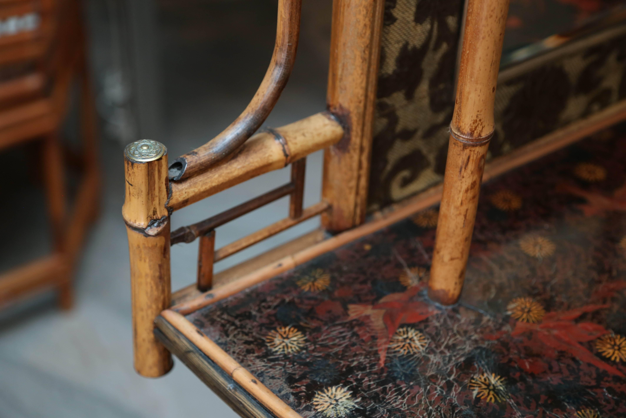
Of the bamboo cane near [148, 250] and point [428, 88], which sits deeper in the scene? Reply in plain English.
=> Probably point [428, 88].
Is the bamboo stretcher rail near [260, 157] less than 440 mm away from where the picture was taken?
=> no
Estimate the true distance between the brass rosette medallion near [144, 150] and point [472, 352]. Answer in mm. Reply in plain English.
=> Best guess: 268 mm.
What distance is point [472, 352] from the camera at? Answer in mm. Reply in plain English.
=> 736 mm, roughly.
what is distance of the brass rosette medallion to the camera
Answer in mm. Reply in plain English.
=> Close to 680 mm.
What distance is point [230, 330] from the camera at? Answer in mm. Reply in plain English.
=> It's about 743 mm away.
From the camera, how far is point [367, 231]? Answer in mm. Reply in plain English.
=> Somewhere near 845 mm.
